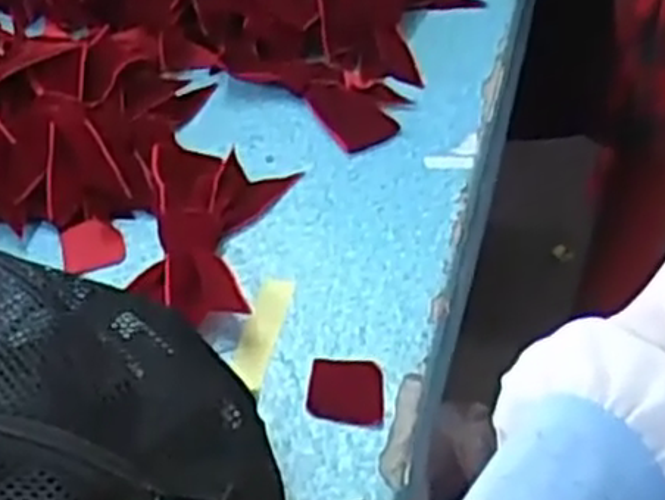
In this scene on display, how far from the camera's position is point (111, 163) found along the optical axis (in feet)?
1.792

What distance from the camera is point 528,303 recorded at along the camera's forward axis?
1448 millimetres

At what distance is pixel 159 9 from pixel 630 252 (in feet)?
1.973

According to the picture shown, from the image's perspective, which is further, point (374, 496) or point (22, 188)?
point (22, 188)

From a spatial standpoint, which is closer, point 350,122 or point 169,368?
point 169,368

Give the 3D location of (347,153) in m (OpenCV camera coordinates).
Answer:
(0.009, -0.056, 0.571)

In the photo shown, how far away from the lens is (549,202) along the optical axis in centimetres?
140.6

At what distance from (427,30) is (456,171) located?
143mm

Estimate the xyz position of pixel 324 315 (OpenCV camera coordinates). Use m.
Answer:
(-0.004, 0.032, 0.487)

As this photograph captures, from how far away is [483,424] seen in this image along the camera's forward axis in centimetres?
109.4

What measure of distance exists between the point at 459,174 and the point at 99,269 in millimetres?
204

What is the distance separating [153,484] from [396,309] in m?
0.165

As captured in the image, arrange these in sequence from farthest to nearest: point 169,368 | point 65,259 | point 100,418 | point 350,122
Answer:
1. point 350,122
2. point 65,259
3. point 169,368
4. point 100,418

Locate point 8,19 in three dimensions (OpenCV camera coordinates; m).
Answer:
(-0.239, -0.169, 0.718)

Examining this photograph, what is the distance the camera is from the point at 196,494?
1.213 feet

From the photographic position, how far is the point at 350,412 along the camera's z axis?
1.463 feet

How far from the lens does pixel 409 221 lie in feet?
1.740

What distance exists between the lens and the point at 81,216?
0.543m

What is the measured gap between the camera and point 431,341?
1.542ft

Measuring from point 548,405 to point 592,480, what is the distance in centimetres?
3.8

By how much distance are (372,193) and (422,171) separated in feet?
0.109

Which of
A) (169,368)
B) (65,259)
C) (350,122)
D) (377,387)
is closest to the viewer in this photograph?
(169,368)

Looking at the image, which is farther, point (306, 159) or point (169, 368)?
point (306, 159)
